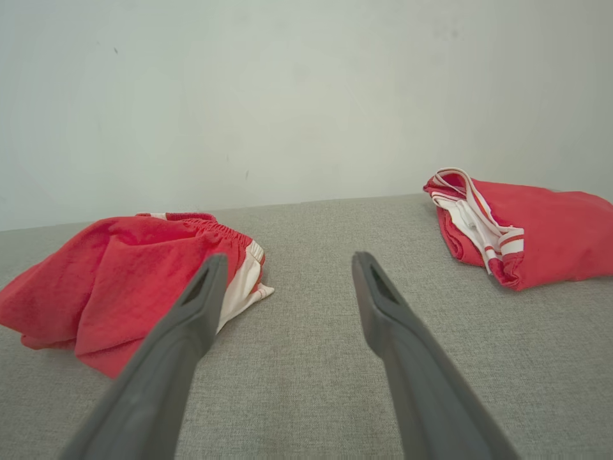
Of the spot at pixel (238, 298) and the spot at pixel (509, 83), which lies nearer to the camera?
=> In the depth comparison of the spot at pixel (238, 298) and the spot at pixel (509, 83), the closer one is the spot at pixel (238, 298).
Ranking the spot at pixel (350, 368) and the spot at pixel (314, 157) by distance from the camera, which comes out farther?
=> Of the spot at pixel (350, 368) and the spot at pixel (314, 157), the more distant from the viewpoint is the spot at pixel (314, 157).
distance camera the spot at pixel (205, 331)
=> In this image, the depth of the spot at pixel (205, 331) is roughly 8.4 cm.
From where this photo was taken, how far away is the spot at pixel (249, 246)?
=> From where the picture was taken, the spot at pixel (249, 246) is about 26.0 cm away.
